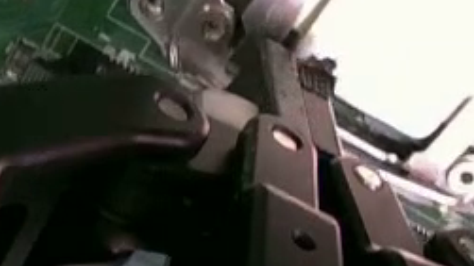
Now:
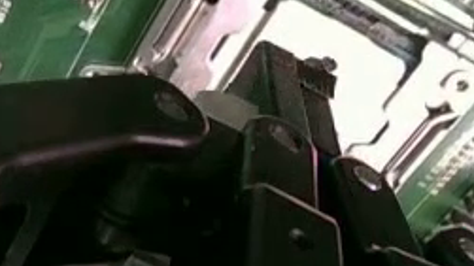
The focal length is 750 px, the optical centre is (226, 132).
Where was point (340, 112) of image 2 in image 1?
[461, 54]
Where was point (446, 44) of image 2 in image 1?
out of view
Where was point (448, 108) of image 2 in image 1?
out of view
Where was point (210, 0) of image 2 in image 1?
out of view
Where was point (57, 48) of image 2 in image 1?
out of view
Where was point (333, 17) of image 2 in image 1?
out of view
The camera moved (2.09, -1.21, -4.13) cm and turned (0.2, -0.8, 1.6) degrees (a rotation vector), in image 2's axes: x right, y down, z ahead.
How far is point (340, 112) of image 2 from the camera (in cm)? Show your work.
Same point in image 1: (461, 54)
Lens distortion: small
With the camera's turn undone = (461, 54) rotated by (-0.2, 0.8, -1.6) degrees = (470, 50)
Parallax in x = 470 − 340 = 130 px
Pixels from centre = 470 − 226 = 244 px
Depth = (focal length × move right − pixels from centre × move ahead) ÷ parallax = (750 × 2.09 − 244 × (-4.13)) ÷ 130 = (1567.5 − (-1007.72)) ÷ 130 = 2575.22 ÷ 130 = 19.8 cm
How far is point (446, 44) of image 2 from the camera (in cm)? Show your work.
Same point in image 1: out of view, so can't triangulate
Depth ≈ 19.0 cm
